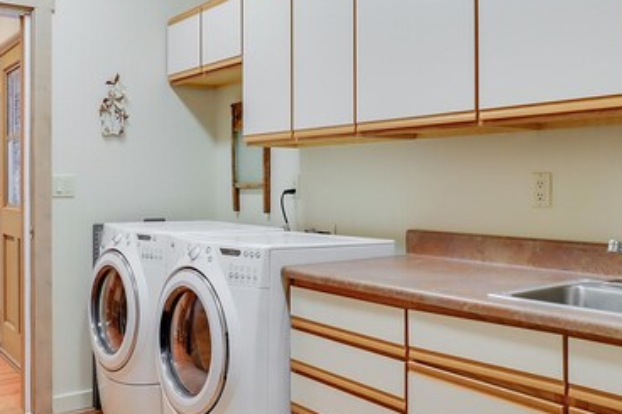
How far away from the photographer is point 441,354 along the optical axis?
1.70 metres

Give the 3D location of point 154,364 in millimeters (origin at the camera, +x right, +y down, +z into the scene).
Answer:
(-663, 665, 2729)

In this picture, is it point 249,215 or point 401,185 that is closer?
point 401,185

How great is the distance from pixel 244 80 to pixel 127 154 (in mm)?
877

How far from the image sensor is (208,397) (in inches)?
88.2

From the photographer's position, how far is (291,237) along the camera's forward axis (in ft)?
8.45

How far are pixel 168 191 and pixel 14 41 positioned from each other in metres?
1.36

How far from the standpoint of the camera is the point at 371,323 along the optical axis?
1.88m

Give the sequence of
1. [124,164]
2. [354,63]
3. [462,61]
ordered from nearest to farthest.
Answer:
[462,61] → [354,63] → [124,164]

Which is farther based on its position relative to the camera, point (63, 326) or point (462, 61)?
point (63, 326)

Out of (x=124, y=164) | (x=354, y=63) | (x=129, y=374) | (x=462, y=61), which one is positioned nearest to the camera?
(x=462, y=61)

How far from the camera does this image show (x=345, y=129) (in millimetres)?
2402

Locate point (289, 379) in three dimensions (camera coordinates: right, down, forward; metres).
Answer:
(-0.07, 0.57, 2.19)

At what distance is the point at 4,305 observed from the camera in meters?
4.10

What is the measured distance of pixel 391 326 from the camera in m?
1.83

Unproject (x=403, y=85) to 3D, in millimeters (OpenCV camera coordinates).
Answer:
(296, -397, 2167)

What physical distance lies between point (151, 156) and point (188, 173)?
245 millimetres

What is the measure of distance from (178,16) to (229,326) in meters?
1.96

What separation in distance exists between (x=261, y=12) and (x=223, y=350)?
1446 millimetres

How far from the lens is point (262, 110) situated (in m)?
2.80

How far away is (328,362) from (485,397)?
0.56 m

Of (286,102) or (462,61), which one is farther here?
(286,102)

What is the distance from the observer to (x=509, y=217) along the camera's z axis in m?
2.27
